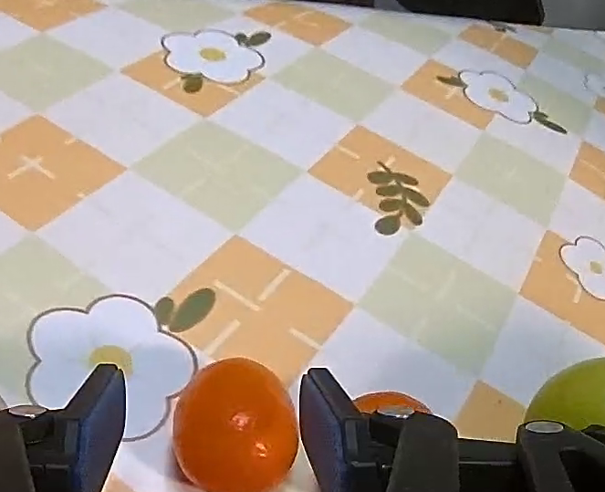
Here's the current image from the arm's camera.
Estimate how far from the lens pixel 356,99 is. Reply in plain English. -> Estimated at 14 inches.
Work out how far pixel 140,488 is from pixel 106,220. Reply in plain English. -> Roughly 4 inches in a straight line.
please estimate depth for pixel 140,488
Reply in plain English. -> I'd say 7 inches.
Find the depth of pixel 577,354. Reply in plain English. -> I'd say 11 inches.
What is the Euclidean distance between pixel 577,354 and pixel 37,180? Reply in plain English. -> I get 9 inches.
